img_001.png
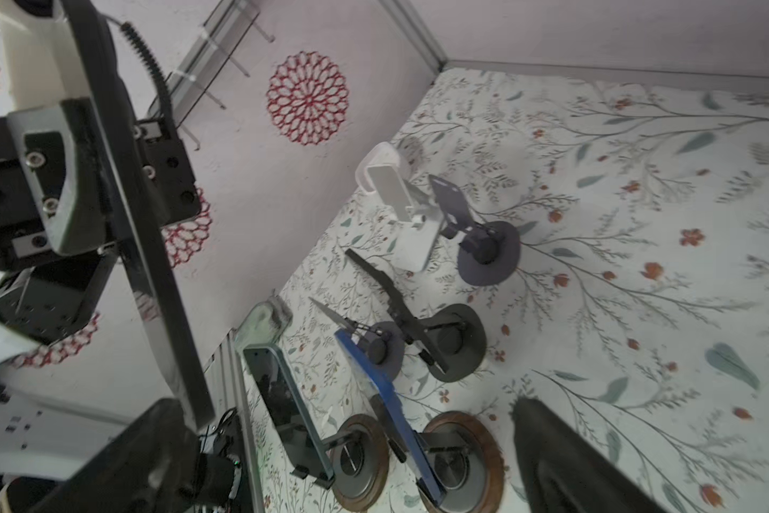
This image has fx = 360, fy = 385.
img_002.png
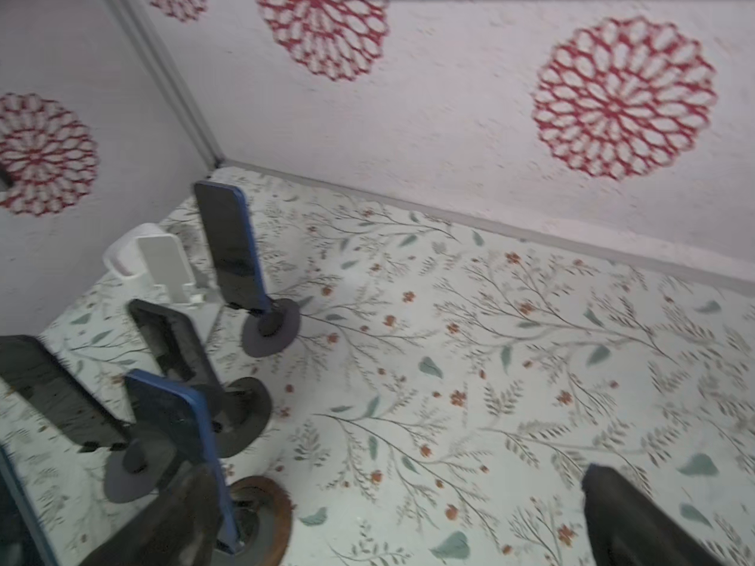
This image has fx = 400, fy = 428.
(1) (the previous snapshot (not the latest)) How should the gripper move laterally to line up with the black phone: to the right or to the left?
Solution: left
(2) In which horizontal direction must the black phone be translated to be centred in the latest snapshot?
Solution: right
